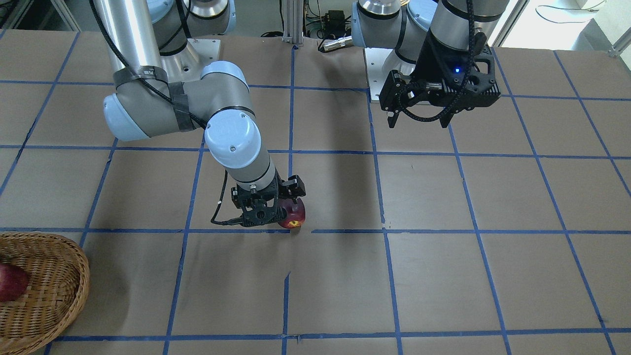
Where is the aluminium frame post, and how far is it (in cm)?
(292, 10), 109.0 cm
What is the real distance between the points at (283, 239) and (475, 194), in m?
0.53
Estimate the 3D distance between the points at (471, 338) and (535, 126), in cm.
68.4
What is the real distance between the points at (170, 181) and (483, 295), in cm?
82.4
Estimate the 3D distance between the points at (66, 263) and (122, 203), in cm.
17.5
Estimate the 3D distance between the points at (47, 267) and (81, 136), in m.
0.37
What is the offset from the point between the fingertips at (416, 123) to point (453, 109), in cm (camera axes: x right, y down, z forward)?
4.7, -1.6, -4.3
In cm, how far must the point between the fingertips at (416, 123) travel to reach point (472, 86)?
18.1
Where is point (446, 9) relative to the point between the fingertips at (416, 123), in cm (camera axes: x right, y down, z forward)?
-1.9, -10.3, -18.6
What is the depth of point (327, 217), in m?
0.88
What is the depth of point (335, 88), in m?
1.10
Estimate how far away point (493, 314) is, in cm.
77.5
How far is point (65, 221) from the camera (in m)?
0.83
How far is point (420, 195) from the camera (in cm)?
92.0
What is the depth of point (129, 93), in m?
0.53
